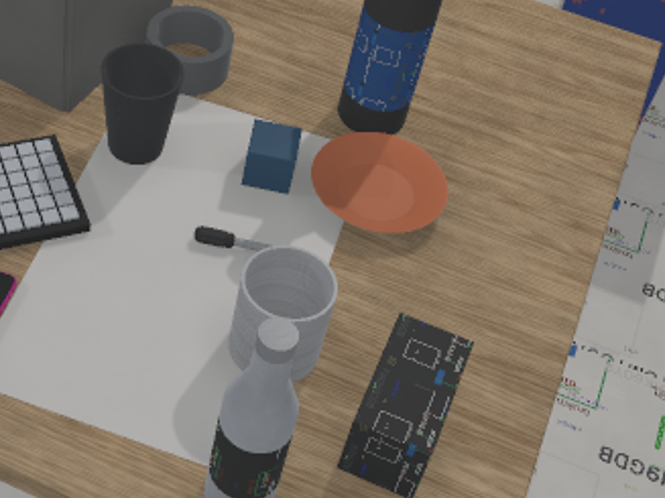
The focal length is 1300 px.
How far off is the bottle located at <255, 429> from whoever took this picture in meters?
1.00 meters.
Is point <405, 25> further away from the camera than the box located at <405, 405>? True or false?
True.
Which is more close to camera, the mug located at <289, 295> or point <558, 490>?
The mug located at <289, 295>.
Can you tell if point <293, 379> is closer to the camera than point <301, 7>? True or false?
True.
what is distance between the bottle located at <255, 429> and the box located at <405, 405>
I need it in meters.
0.17 meters.
